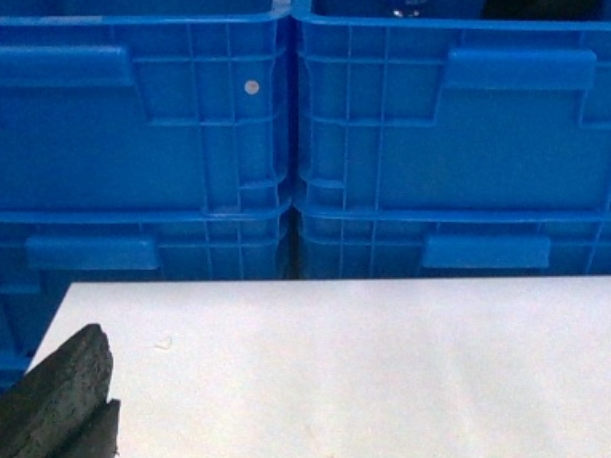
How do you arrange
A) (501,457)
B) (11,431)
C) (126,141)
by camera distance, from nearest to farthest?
(11,431)
(501,457)
(126,141)

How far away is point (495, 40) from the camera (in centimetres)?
43.1

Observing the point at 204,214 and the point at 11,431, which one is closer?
the point at 11,431

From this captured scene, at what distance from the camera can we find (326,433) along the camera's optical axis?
15.72 inches

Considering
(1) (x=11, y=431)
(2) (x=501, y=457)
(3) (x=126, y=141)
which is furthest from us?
(3) (x=126, y=141)

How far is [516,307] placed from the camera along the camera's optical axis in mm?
494

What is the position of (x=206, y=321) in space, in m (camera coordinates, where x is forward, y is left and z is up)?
(0.485, 0.073, -0.068)

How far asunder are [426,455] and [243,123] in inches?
10.00

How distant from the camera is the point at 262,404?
1.375 ft

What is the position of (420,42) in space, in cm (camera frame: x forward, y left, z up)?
(43.4, -7.8, 12.8)

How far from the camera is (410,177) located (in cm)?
49.7

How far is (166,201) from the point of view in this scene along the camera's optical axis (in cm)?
50.3

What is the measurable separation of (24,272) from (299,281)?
22.8 cm

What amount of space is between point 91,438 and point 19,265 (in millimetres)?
491

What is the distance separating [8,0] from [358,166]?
42.4cm

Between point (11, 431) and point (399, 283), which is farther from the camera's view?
point (399, 283)

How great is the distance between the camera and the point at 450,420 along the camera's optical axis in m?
0.406

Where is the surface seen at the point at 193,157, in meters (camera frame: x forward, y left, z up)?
(0.481, 0.083, 0.054)

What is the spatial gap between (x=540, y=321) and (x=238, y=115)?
0.270 metres

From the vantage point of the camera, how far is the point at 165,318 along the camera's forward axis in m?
0.488

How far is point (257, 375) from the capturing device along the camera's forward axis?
441 millimetres

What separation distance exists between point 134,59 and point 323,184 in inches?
6.47
